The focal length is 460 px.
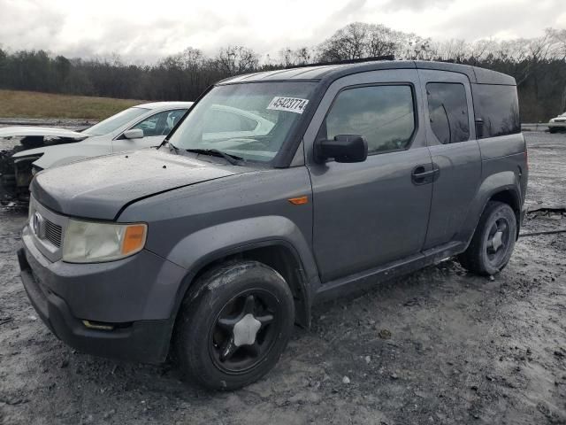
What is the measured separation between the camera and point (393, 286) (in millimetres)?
4352

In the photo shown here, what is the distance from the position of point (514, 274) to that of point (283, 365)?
9.57 ft

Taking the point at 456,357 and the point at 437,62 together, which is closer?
the point at 456,357

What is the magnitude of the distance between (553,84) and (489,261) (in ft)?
178

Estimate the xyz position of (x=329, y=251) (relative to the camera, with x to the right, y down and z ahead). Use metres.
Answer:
(0.31, 0.26, 3.06)

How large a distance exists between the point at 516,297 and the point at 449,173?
1401 millimetres

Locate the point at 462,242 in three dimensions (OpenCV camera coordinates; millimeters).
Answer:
(1617, 268, 4137)

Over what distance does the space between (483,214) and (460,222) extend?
0.49 m

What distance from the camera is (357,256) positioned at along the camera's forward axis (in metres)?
3.25

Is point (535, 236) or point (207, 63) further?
point (207, 63)

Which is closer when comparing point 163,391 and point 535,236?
point 163,391

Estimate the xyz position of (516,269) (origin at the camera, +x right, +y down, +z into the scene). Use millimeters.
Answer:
(2471, 603, 4840)

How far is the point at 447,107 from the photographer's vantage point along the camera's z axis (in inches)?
152

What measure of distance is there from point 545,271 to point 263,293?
352 centimetres

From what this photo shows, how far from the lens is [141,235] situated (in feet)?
7.62

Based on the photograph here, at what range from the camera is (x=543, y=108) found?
4697 cm

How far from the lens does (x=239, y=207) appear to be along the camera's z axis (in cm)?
259

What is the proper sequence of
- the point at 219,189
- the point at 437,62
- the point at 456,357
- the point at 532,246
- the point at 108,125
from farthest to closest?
the point at 108,125 → the point at 532,246 → the point at 437,62 → the point at 456,357 → the point at 219,189

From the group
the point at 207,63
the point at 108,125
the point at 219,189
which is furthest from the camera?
the point at 207,63

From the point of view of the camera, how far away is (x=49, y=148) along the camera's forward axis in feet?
21.1

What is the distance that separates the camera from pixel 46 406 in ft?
8.59

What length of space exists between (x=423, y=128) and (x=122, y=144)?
4.49 m

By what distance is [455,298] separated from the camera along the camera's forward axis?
412 centimetres
